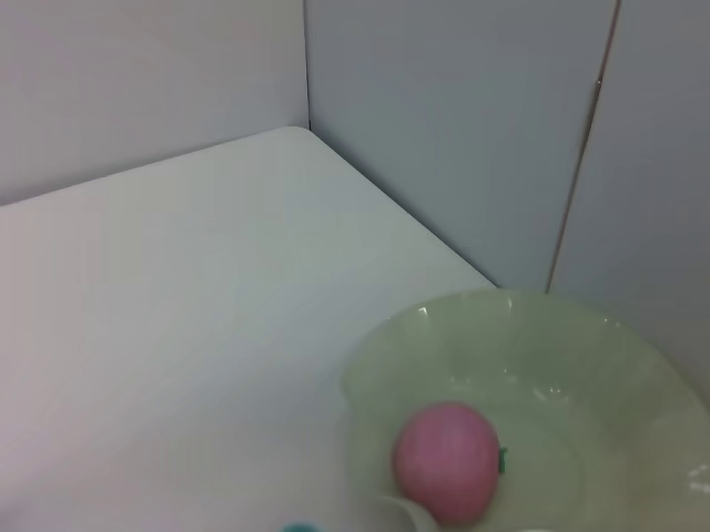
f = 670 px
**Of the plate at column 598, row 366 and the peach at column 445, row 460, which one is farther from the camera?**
the plate

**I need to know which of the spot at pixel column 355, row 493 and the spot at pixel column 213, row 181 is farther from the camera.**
the spot at pixel column 213, row 181

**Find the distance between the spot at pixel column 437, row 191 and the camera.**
0.608 m

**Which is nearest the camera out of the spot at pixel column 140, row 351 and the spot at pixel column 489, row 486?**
the spot at pixel column 489, row 486

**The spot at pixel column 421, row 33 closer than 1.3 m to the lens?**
yes

